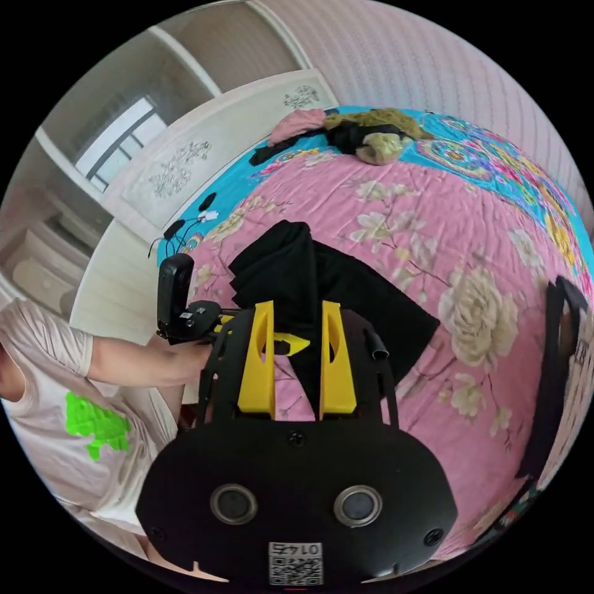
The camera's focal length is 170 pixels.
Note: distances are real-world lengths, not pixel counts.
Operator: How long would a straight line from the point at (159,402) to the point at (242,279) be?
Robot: about 44.5 cm
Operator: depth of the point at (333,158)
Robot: about 52.1 cm
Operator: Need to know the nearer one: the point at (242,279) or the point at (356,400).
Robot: the point at (356,400)
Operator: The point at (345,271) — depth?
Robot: about 30.5 cm
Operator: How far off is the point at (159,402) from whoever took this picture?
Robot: about 36.2 cm
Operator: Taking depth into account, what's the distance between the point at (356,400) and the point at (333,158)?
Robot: about 76.1 cm
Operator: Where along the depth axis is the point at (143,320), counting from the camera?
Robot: about 108.5 cm
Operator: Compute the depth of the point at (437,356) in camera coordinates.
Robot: about 21.4 cm
